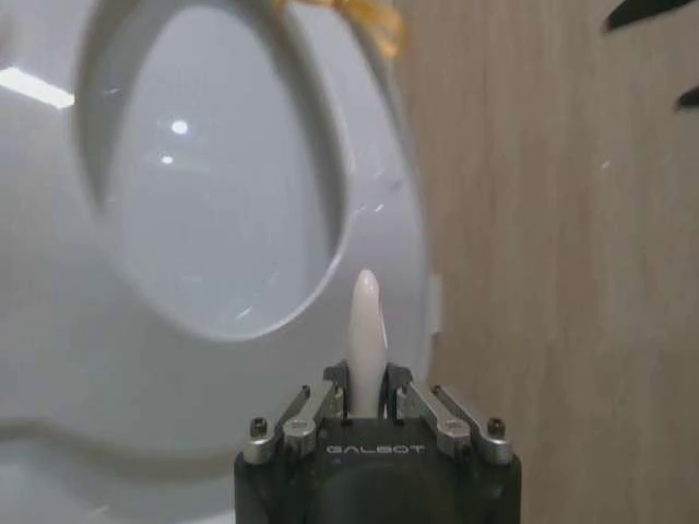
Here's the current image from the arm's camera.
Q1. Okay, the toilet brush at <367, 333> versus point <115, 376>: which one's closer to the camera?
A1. The toilet brush at <367, 333>.

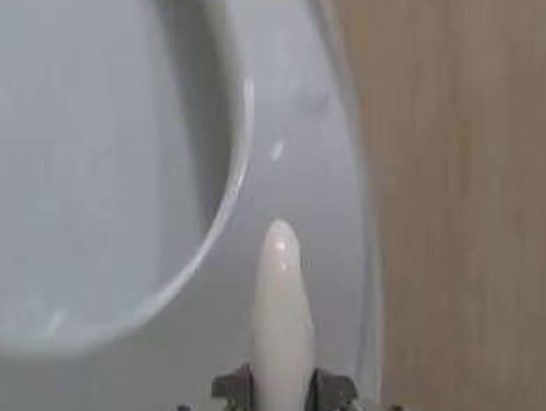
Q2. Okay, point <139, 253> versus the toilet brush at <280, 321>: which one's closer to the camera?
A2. The toilet brush at <280, 321>.

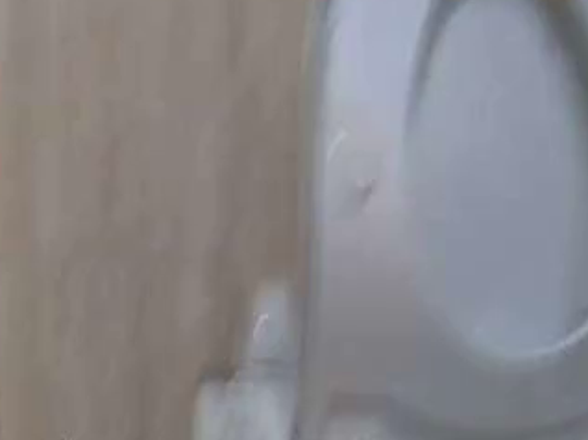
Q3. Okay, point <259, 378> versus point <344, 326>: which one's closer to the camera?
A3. Point <344, 326>.

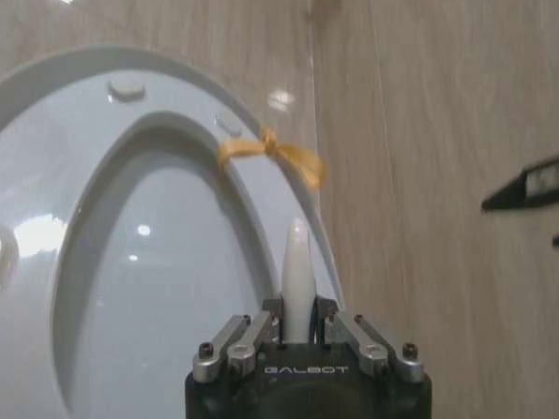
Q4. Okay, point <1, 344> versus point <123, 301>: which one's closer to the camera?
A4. Point <1, 344>.

